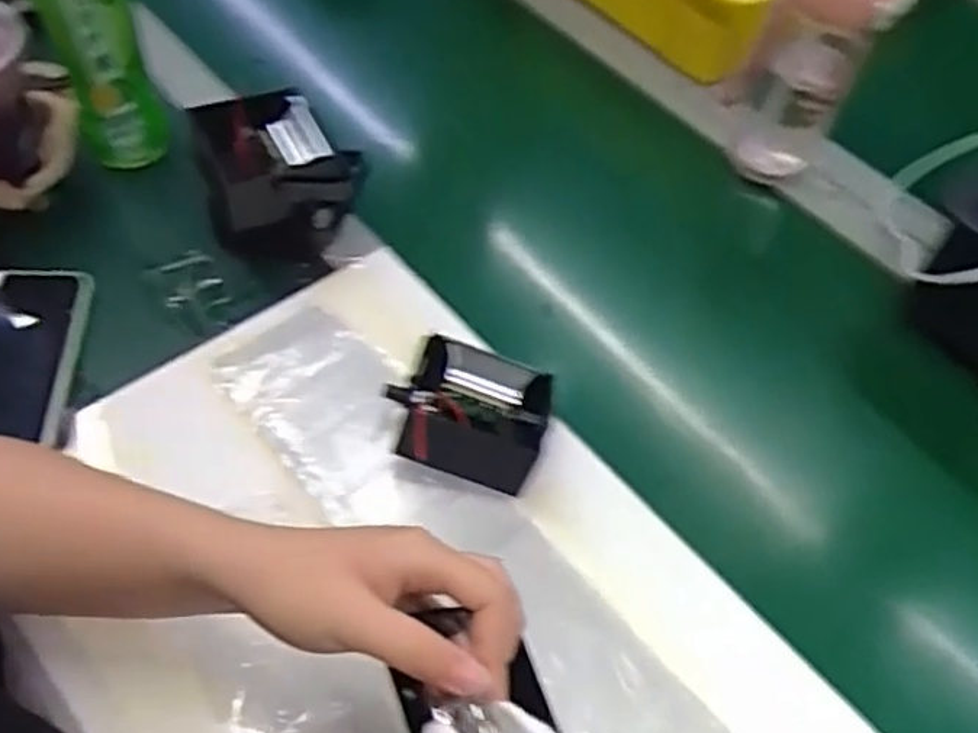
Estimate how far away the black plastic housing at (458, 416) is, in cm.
54.6
